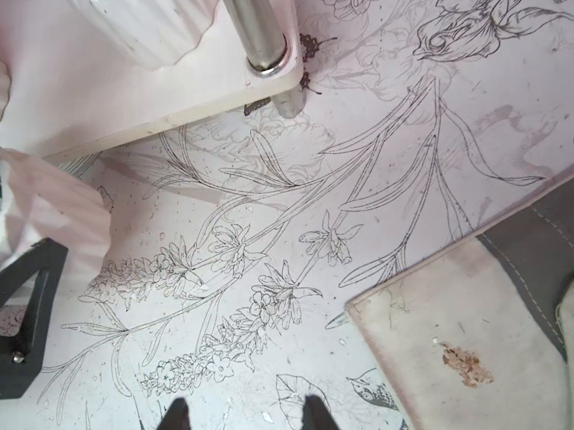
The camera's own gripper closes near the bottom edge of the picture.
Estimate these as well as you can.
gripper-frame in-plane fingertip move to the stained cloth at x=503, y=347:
right 0.153 m, then down 0.063 m
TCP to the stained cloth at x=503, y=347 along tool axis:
0.088 m
